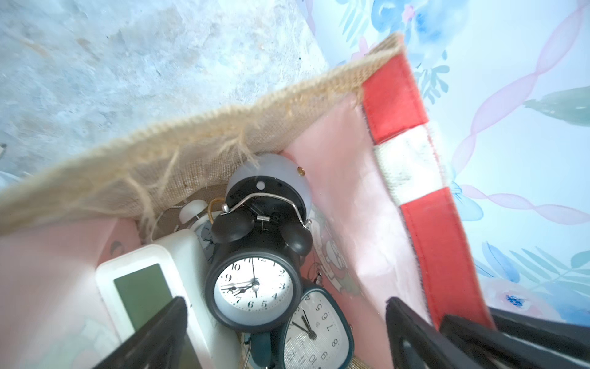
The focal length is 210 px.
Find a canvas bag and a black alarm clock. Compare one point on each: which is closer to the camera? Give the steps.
Canvas bag: pixel (347, 122), depth ≈ 14.0 cm
Black alarm clock: pixel (261, 235), depth ≈ 17.9 cm
Comparison: 14.0 < 17.9
Closer: canvas bag
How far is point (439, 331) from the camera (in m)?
0.127
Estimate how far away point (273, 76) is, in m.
0.363
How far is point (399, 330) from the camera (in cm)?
8.2
